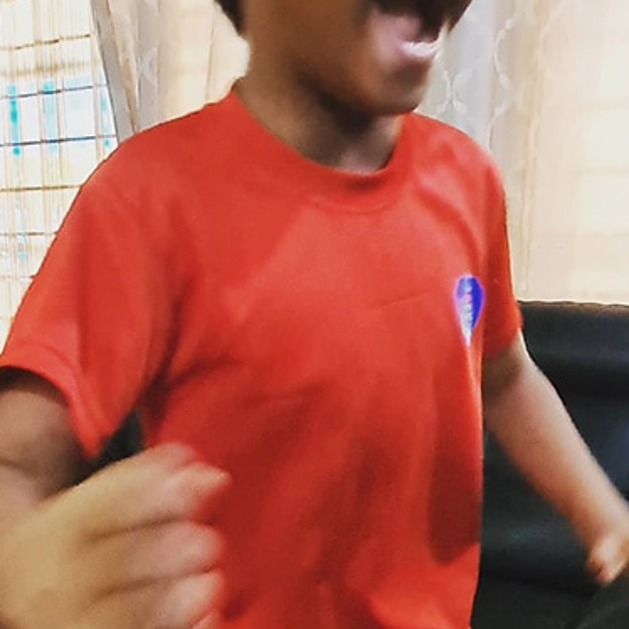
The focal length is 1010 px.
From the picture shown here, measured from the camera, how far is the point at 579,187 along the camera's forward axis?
1872 mm

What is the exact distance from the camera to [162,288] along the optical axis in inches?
15.5

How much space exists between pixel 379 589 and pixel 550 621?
1169 mm

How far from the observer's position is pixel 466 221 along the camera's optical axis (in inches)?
19.5

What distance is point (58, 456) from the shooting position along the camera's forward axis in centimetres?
36

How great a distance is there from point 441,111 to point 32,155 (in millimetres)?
1153

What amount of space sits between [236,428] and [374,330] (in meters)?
0.07

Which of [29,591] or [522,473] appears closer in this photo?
[29,591]

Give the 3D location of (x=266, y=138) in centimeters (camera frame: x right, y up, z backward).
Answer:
(-2, 7, -42)

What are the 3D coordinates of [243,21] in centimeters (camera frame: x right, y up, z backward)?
(-3, 12, -40)

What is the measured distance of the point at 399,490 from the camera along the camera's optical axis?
1.45 ft

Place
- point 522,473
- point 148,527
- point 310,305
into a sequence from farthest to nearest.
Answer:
1. point 522,473
2. point 310,305
3. point 148,527

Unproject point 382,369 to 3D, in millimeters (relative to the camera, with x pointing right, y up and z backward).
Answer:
(28, -23, -424)

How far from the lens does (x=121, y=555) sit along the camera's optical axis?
1.06 ft

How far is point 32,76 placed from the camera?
2494 mm

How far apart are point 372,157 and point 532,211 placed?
4.96 feet

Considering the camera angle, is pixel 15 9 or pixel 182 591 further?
pixel 15 9

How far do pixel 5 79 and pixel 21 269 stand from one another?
1.61 ft

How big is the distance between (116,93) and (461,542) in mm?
1871

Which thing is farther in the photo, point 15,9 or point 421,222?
point 15,9

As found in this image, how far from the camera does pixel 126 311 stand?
0.39 m

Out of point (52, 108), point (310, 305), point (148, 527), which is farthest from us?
point (52, 108)

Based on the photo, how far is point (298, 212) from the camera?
16.3 inches
